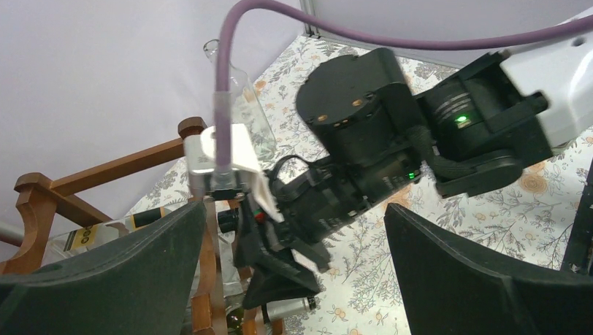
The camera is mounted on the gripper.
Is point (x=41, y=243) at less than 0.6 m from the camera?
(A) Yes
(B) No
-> (A) Yes
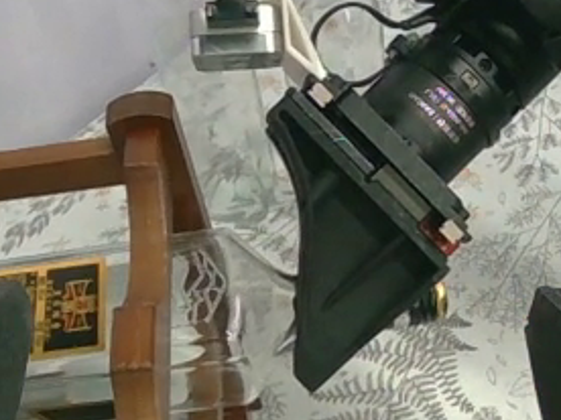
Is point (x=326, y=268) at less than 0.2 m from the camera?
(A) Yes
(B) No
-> (B) No
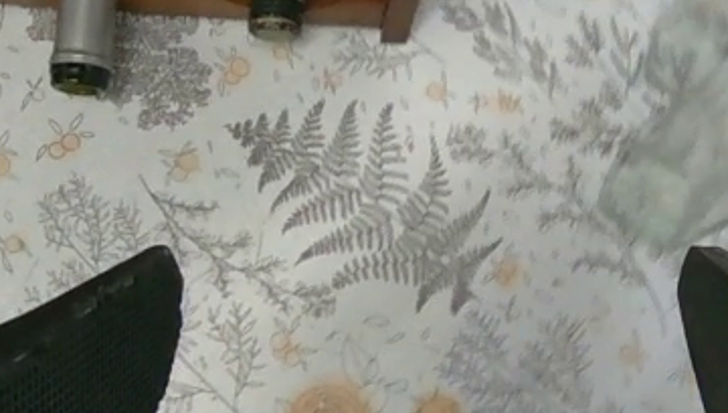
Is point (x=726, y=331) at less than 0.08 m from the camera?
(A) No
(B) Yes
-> (A) No
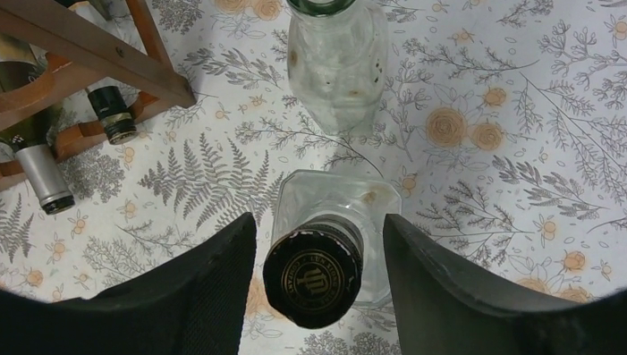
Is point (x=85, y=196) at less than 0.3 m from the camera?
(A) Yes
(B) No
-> (B) No
